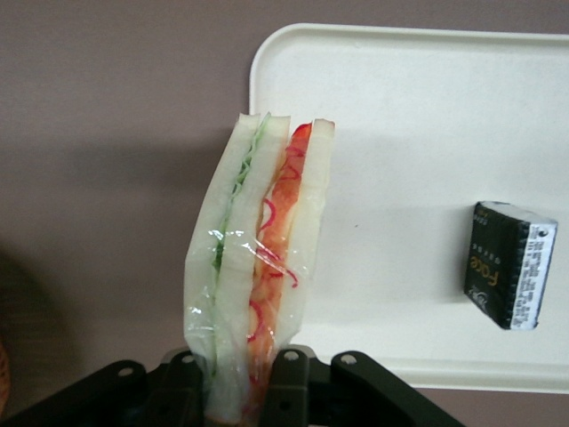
Question: Tell me the depth offset from point <162, 399> to point <363, 63>. Round it. Reply in plain English.
Answer: Subtracting the depth of point <162, 399> from that of point <363, 63> gives 15 cm.

Question: the sandwich at <262, 257> vs the tray at <400, 132>, which is further away
Reply in plain English.
Answer: Of the sandwich at <262, 257> and the tray at <400, 132>, the more remote from the camera is the tray.

Question: What's the range from the camera to point <112, 219>? Round it. Reply in plain English.
Answer: The estimated depth of point <112, 219> from the camera is 27 cm.

Question: point <149, 159> further from lens than point <501, 221>
Answer: Yes

